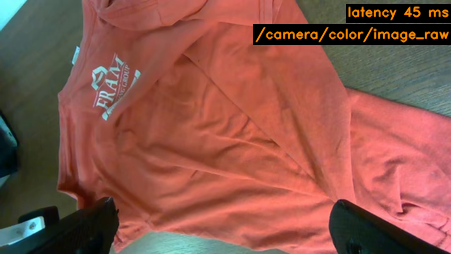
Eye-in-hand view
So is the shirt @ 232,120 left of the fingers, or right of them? Right
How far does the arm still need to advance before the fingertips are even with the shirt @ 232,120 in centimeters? 21.5 cm
